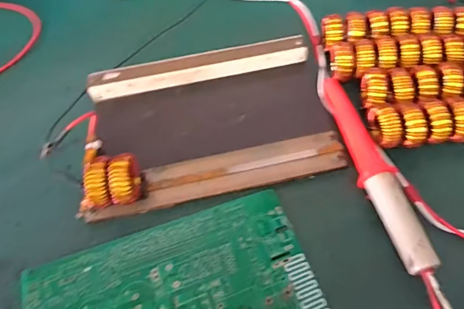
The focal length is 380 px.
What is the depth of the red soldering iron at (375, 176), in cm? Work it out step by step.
Edge pixels: (324, 79), (431, 270)
True size across the view ≈ 24.9 cm
Size in the image = √((431 − 324)² + (270 − 79)²) = 219 px
Distance from the camera = focal length × true size / size in the image = 380 × 24.9 / 219 = 43.2 cm
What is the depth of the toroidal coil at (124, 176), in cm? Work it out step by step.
Edge pixels: (124, 153), (124, 204)
True size across the view ≈ 5.5 cm
Size in the image = 204 − 153 = 51 px
Distance from the camera = focal length × true size / size in the image = 380 × 5.5 / 51 = 41.0 cm
